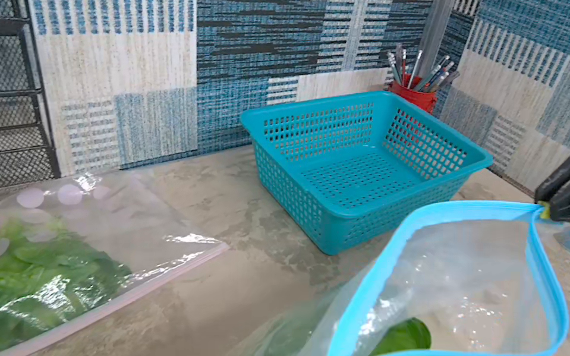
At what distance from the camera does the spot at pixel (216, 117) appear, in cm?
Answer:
It's about 73.0 cm away.
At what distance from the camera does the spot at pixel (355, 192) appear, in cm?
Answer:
It's about 67.0 cm away.
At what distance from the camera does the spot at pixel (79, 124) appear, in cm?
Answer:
It's about 61.4 cm away.
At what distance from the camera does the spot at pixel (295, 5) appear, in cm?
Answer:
It's about 69.9 cm away.
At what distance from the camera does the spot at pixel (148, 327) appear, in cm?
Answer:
It's about 43.1 cm away.
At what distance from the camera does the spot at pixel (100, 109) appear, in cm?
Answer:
It's about 61.9 cm away.
